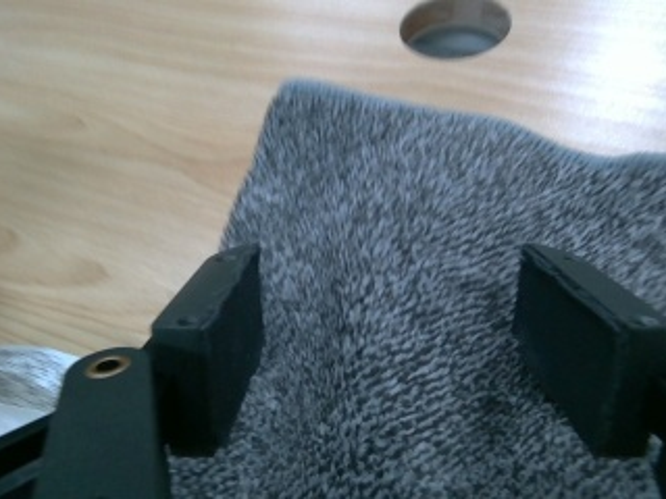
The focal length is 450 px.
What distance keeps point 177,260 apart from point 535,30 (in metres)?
0.18

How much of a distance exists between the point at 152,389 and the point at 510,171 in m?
0.12

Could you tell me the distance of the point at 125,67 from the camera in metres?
0.24

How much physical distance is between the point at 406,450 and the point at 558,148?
10.3 centimetres

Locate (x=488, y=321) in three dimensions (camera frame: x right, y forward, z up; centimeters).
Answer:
(3.8, 10.9, -1.7)

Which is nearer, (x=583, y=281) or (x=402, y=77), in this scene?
(x=583, y=281)

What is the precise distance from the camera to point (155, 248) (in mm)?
173

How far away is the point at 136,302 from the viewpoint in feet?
0.53

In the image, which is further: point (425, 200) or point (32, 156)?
point (32, 156)

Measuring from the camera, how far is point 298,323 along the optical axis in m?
0.12

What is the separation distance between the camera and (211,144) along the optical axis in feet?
0.65

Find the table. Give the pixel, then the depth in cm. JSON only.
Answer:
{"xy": [454, 25], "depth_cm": 21.8}

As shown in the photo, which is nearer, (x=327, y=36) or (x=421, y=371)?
(x=421, y=371)

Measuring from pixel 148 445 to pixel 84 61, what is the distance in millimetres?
261

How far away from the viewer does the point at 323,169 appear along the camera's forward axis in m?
0.15

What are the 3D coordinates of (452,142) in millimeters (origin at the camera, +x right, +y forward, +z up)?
(40, 147, 35)

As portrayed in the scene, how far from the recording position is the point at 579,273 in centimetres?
8.2

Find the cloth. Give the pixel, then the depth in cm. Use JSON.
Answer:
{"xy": [392, 344], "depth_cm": 10.9}

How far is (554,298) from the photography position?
83mm
